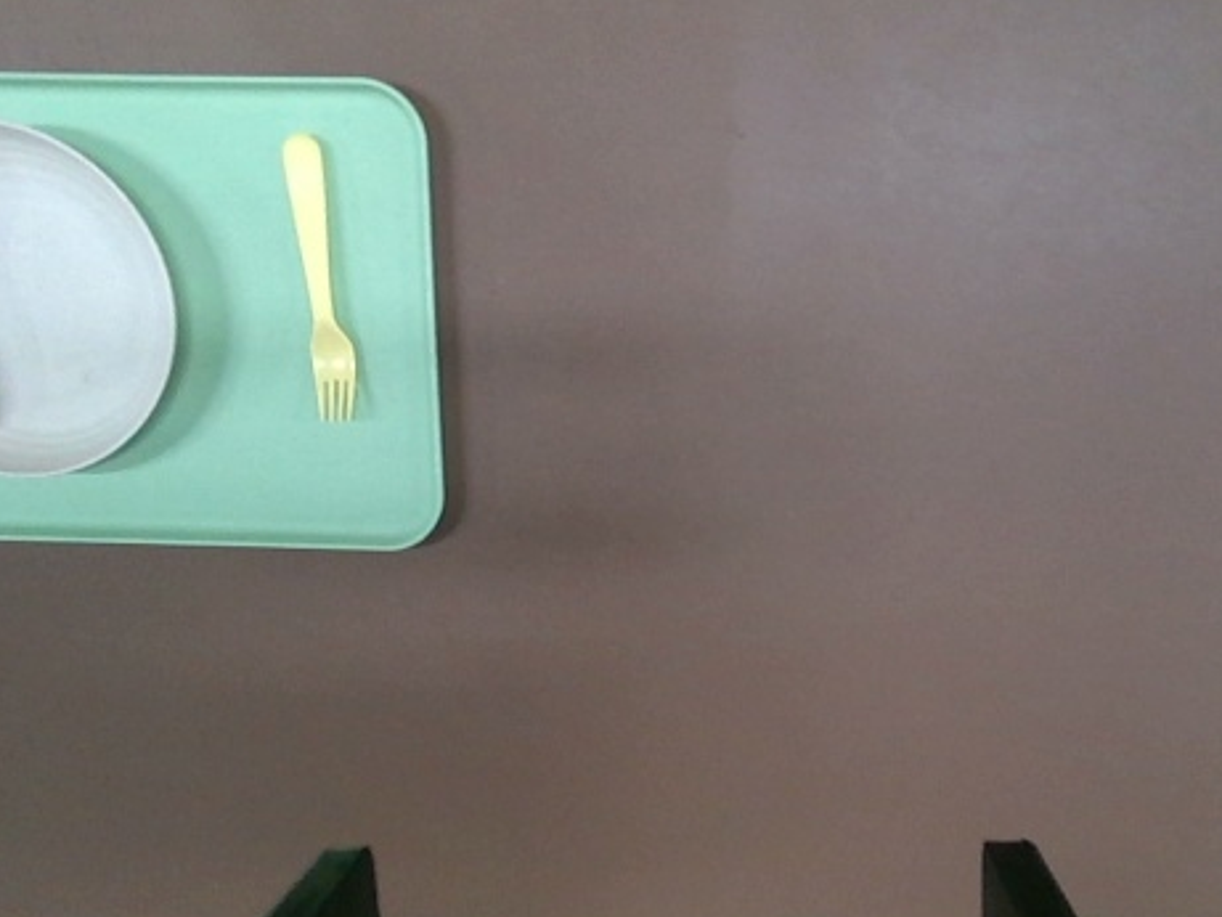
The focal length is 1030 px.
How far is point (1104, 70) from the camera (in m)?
0.541
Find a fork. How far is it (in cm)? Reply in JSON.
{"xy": [319, 276], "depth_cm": 57.8}
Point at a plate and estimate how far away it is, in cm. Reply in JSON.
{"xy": [62, 300], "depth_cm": 58.4}
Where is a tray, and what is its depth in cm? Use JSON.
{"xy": [388, 467], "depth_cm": 60.3}
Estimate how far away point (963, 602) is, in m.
0.613
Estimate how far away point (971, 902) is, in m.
0.659
